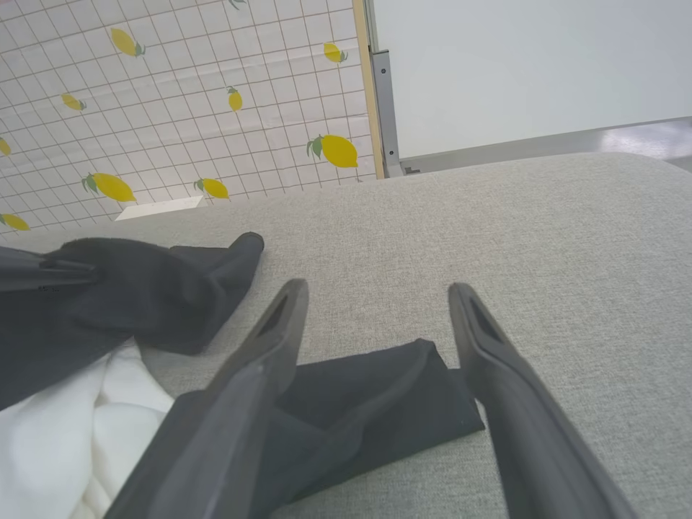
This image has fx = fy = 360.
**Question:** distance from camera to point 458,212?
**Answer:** 0.301 m.

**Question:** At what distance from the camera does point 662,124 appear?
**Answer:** 1.015 m.

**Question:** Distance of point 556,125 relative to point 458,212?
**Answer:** 0.858 m.

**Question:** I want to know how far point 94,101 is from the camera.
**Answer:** 0.759 m.

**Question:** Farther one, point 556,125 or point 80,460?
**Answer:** Point 556,125.

